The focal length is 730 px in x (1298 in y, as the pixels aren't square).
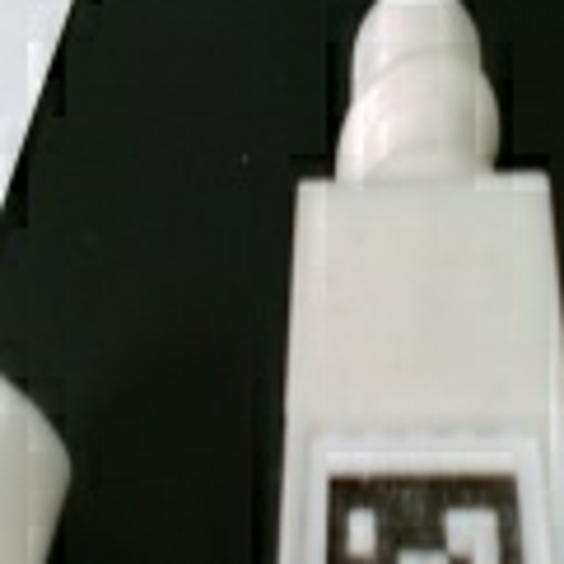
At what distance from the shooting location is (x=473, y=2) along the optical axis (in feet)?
0.46

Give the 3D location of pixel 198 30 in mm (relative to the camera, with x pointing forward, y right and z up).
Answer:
(152, -17, 29)

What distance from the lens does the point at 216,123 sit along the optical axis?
14.2cm

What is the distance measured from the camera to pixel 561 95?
0.13m

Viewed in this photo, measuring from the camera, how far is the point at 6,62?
159 mm

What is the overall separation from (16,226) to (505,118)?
0.09 metres

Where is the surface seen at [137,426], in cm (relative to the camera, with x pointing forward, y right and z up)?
(12.3, -2.3, -1.3)

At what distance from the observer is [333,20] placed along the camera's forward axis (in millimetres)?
146

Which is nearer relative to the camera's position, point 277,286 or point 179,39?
point 277,286

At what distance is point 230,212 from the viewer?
134 mm

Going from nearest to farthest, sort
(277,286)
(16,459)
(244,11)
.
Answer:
(16,459) → (277,286) → (244,11)

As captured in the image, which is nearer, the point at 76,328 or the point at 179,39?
the point at 76,328

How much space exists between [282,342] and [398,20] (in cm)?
3.7

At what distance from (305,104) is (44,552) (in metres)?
0.06

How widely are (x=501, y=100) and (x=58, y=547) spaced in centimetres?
8.6

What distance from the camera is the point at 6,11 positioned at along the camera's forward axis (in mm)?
165

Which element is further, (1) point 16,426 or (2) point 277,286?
(2) point 277,286

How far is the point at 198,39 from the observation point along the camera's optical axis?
0.15 meters

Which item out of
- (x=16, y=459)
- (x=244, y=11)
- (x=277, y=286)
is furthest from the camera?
(x=244, y=11)

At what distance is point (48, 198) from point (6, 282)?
12 millimetres

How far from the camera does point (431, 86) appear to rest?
0.09 metres

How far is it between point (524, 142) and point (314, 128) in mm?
38

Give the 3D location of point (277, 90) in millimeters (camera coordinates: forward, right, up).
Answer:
(142, -1, 21)
